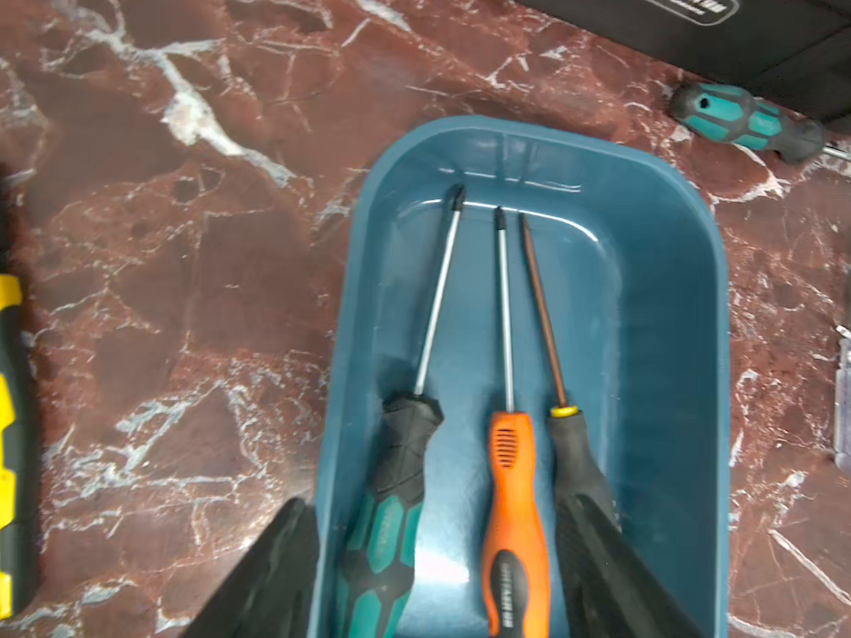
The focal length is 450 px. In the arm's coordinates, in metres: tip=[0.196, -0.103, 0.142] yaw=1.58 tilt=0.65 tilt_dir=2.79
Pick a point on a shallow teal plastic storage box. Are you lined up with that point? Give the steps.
Shallow teal plastic storage box: pixel (659, 310)
Going straight down, the gripper lands at: (368, 407)
Gap right in the image ≈ 0.143 m
Gap up in the image ≈ 0.042 m
Image right, in the arm's axes = (cos(yaw), sin(yaw)) = (cos(1.58), sin(1.58)) = (-0.009, 1.000)
Image up, in the arm's axes = (-sin(yaw), cos(yaw)) = (-1.000, -0.009)
Move = gap right * image right + gap up * image up = 0.143 * (-0.009, 1.000) + 0.042 * (-1.000, -0.009) = (-0.043, 0.143) m
New position = tip + move = (0.196, -0.103) + (-0.043, 0.143) = (0.153, 0.040) m
Length of the move = sqrt((-0.043)^2 + 0.143^2) = 0.149 m
Lined up (within 0.02 m)? 0.149 >= 0.02, so no
